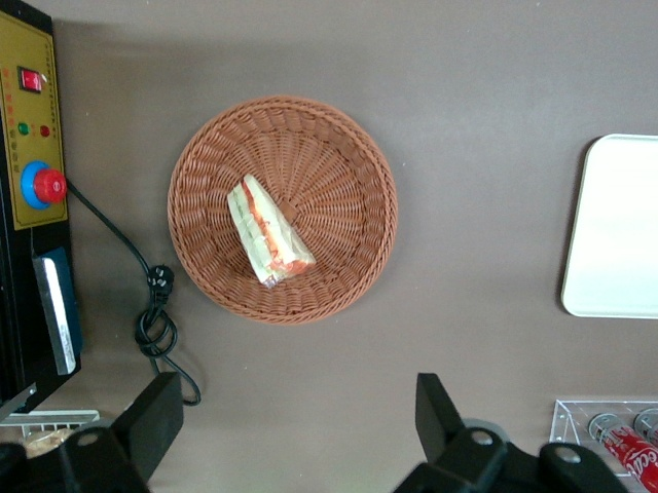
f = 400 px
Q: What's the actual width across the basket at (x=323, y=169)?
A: 0.293 meters
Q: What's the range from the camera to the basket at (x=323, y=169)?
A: 0.537 meters
